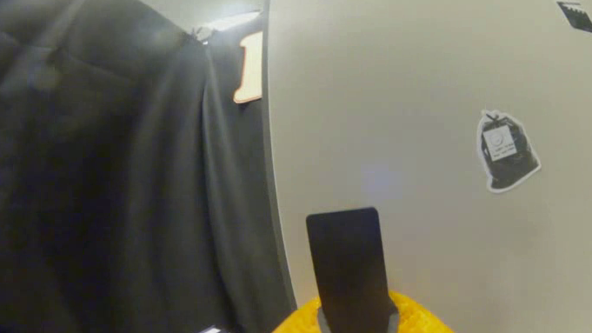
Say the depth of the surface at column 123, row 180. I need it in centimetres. 62.5 centimetres from the camera.
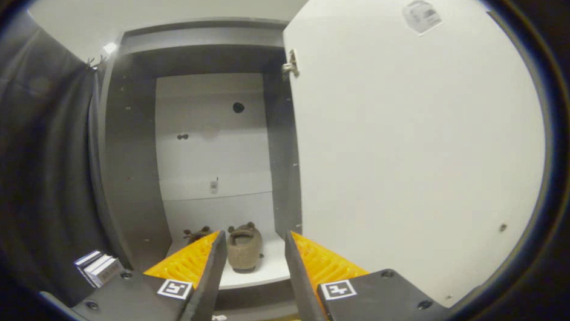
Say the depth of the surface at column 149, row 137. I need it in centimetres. 43.4 centimetres from the camera.
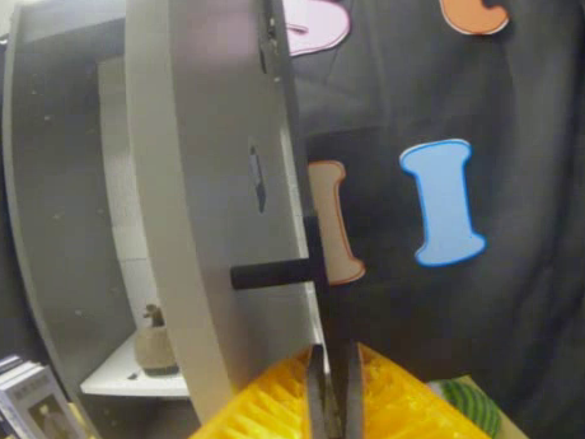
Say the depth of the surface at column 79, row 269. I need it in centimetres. 57.9 centimetres from the camera.
